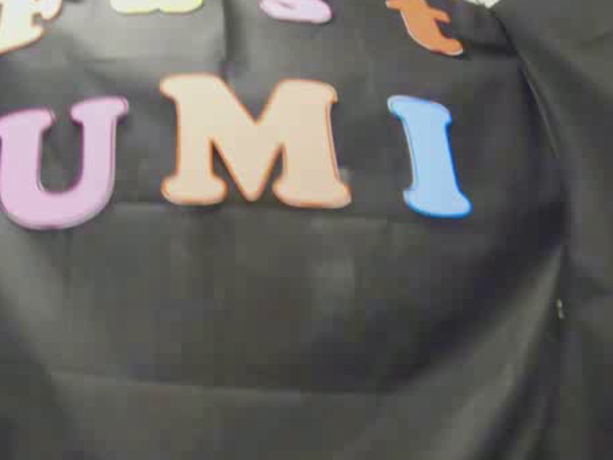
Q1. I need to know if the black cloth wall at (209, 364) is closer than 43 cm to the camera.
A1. No.

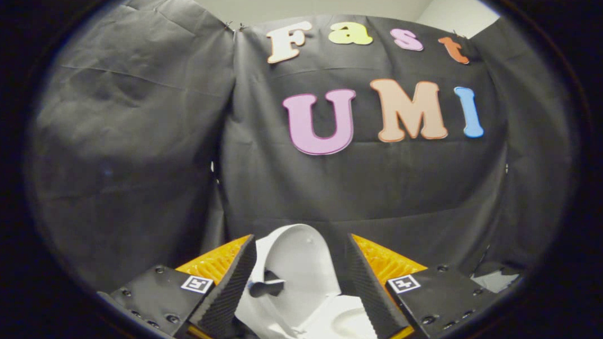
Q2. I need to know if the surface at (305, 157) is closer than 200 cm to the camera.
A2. Yes.

